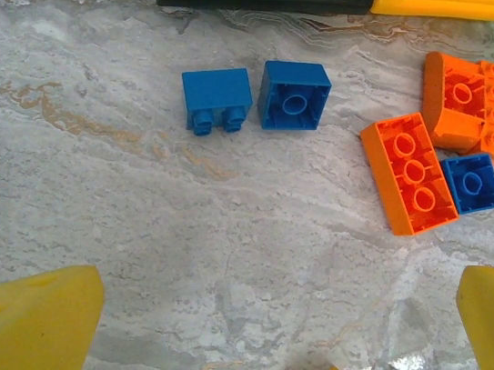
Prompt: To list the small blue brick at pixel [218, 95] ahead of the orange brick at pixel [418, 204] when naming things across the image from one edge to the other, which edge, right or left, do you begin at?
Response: left

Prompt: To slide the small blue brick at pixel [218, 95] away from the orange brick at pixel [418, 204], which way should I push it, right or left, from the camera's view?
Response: left

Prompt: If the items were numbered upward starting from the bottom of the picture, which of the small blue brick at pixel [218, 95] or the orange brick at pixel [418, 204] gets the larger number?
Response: the small blue brick

